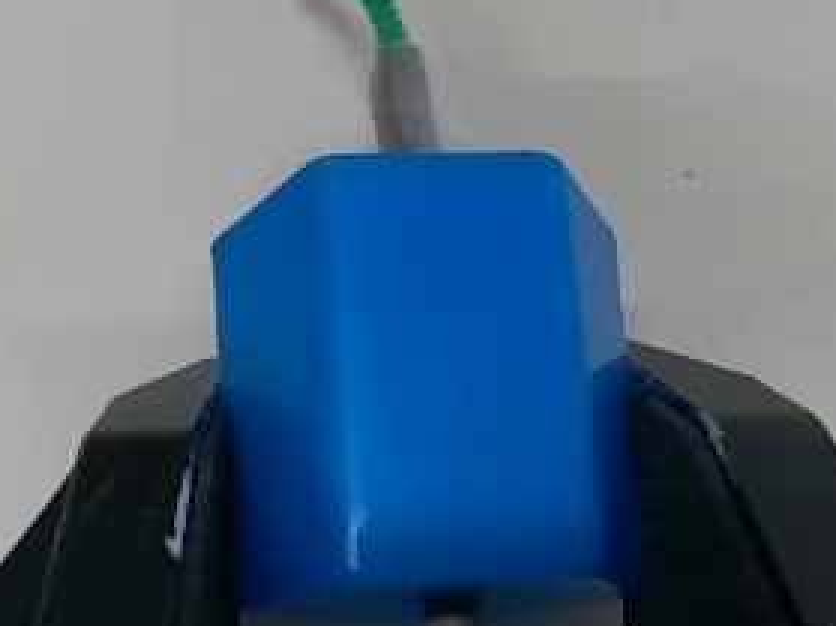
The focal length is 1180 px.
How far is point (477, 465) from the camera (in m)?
0.08
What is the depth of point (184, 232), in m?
0.11
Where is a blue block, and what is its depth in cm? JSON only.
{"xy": [423, 399], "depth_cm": 7.8}
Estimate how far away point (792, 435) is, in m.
0.07
